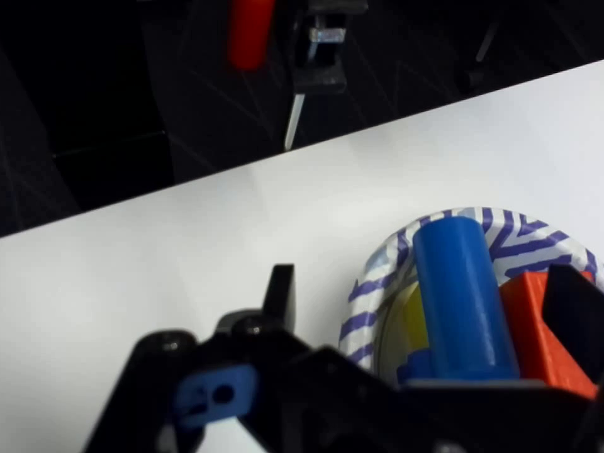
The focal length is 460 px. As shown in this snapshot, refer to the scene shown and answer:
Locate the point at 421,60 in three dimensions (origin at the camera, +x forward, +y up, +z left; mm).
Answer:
(1359, 495, -358)

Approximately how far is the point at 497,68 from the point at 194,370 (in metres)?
1.49

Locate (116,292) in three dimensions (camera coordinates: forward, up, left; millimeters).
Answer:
(204, -28, 79)

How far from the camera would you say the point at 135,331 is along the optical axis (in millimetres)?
198

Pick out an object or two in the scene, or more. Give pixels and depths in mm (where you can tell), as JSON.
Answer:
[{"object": "smooth white counter", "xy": [227, 214], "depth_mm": 228}, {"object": "rounded blue block", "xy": [460, 296], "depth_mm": 168}, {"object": "long red block", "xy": [533, 320]}]

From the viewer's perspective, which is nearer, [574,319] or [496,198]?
[574,319]

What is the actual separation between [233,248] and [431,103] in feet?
3.94

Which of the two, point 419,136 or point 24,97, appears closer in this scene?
point 419,136

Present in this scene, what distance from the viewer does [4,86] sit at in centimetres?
107.9

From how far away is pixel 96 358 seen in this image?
192 mm

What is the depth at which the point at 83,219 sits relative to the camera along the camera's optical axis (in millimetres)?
215

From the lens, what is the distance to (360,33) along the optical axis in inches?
53.36

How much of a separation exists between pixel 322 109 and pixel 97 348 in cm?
108.8

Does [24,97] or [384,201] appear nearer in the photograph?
[384,201]

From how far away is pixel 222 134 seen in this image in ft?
3.68

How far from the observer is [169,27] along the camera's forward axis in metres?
1.23

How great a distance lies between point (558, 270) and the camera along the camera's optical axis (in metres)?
0.14

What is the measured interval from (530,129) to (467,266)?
16.7 cm
